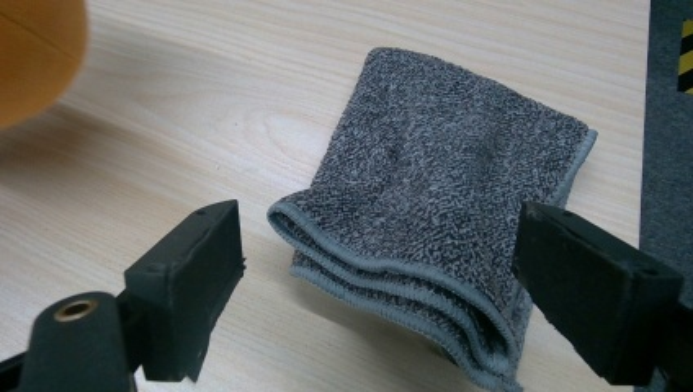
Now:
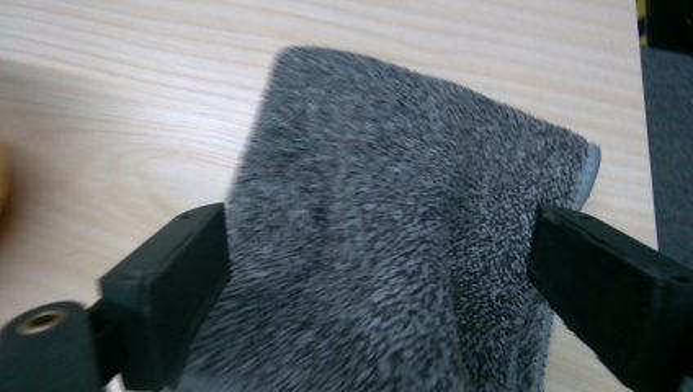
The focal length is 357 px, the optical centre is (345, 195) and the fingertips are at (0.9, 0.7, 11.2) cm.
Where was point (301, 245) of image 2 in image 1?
[379, 170]
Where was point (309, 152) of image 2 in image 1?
[388, 115]
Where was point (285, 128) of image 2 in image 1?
[373, 97]
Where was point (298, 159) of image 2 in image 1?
[380, 117]
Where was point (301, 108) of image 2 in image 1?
[385, 87]
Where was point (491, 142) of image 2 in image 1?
[516, 122]
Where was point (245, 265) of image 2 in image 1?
[341, 178]
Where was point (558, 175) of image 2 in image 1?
[562, 144]
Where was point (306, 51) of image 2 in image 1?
[391, 50]
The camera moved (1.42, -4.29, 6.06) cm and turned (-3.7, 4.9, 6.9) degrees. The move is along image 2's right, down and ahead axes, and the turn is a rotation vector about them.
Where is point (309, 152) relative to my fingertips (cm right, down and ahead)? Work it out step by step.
Same point in image 1: (388, 115)
Lens distortion: small
Corrected for the turn = (388, 115) rotated by (3.7, -4.9, -6.9) degrees = (346, 88)
Disparity in y = 88 - 152 = -64 px
Pixels from centre = 88 - 195 = -107 px
Depth = (focal length · move down - pixels from centre · move ahead) / disparity = (357 · (-4.29) - (-107) · 6.06) / (-64) = (-1531.53 - (-648.42)) / (-64) = -883.11 / (-64) = 13.8 cm
Right of the camera = (x - centre x) · depth / focal length = (309 - 345) · 13.8 / 357 = -1.4 cm
Down from the camera = (y - centre y) · depth / focal length = (152 - 195) · 13.8 / 357 = -1.7 cm
From the fingertips = (right, down, depth) - fingertips = (-1.4, -1.7, 13.8) - (0.9, 0.7, 11.2) = (-2.3, -2.4, 2.6) cm
Between the fingers? no
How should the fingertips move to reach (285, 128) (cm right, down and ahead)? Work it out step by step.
Same point in image 1: (373, 97)
Lens distortion: small
Corrected for the turn = (373, 97) rotated by (3.7, -4.9, -6.9) degrees = (329, 71)
Disparity in y = 71 - 128 = -57 px
Pixels from centre = 71 - 195 = -124 px
Depth = (focal length · move down - pixels from centre · move ahead) / disparity = (357 · (-4.29) - (-124) · 6.06) / (-57) = (-1531.53 - (-751.44)) / (-57) = -780.09 / (-57) = 13.7 cm
Right of the camera = (x - centre x) · depth / focal length = (285 - 345) · 13.7 / 357 = -2.3 cm
Down from the camera = (y - centre y) · depth / focal length = (128 - 195) · 13.7 / 357 = -2.6 cm
From the fingertips = (right, down, depth) - fingertips = (-2.3, -2.6, 13.7) - (0.9, 0.7, 11.2) = (-3.2, -3.3, 2.5) cm
Between the fingers? no
